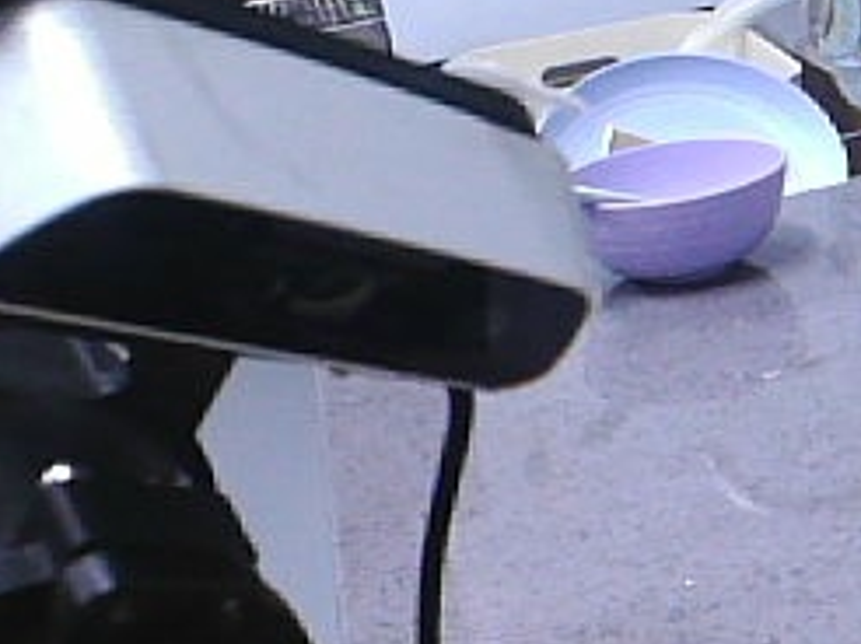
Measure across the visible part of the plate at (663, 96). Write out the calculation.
Real span ≈ 17.9 cm
Edges: (582, 102), (839, 136)
Span in the image = √((839 - 582)² + (136 - 102)²) = 259 px
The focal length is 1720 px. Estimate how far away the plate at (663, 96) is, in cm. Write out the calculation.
Depth = focal length × real span / span in the image = 1720 × 17.9 / 259 = 118.9 cm
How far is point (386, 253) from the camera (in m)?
0.169
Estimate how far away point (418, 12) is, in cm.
147.0
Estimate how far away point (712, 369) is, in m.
0.831
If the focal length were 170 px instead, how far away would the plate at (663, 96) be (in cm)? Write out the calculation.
Depth = focal length × real span / span in the image = 170 × 17.9 / 259 = 11.7 cm
